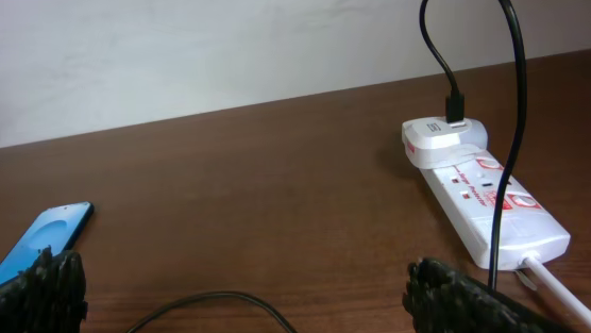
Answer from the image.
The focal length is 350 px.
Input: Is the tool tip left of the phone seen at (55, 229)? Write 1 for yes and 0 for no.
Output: 0
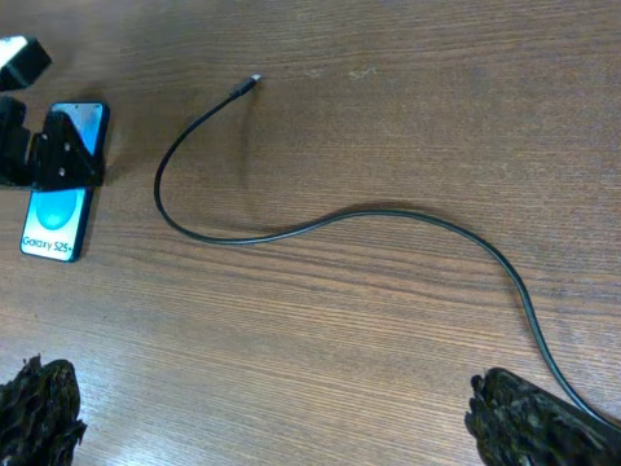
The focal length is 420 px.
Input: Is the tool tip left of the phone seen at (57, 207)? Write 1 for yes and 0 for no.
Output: 0
